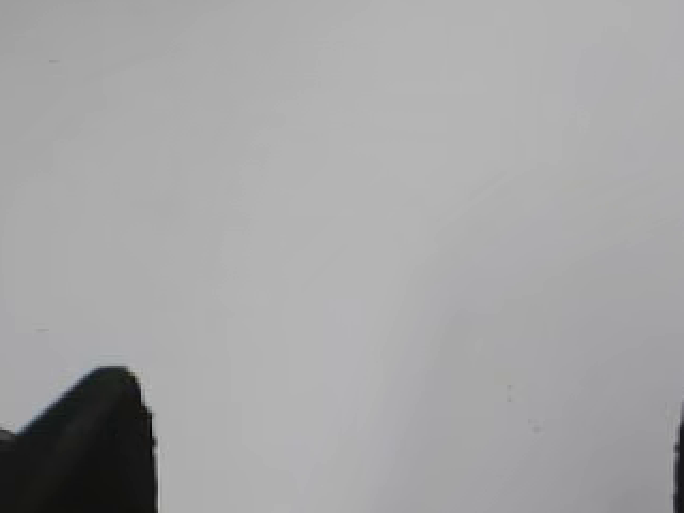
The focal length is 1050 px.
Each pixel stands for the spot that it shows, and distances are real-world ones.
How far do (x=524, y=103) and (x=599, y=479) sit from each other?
0.135 meters

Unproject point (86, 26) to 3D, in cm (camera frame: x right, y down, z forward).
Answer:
(-9.5, -8.6, 40.2)

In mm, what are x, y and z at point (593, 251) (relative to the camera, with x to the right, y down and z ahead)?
(82, -2, 338)

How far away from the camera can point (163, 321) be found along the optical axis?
34.3 centimetres

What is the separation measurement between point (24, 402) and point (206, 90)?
125 millimetres

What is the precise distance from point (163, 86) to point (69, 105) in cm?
3.4

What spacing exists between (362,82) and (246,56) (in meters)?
0.045

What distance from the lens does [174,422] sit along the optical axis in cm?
32.7

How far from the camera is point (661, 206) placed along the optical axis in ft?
1.125

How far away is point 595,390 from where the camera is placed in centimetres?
31.7

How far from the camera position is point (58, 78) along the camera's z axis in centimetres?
39.2

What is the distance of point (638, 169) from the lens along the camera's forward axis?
0.350 m

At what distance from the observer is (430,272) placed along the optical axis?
340mm

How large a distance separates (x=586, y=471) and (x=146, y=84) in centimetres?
20.7

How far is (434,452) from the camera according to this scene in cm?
31.4

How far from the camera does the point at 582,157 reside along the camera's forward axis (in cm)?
35.4

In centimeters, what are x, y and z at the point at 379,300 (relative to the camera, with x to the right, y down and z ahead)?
(1.2, 1.4, 33.7)

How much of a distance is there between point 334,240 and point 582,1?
0.439ft
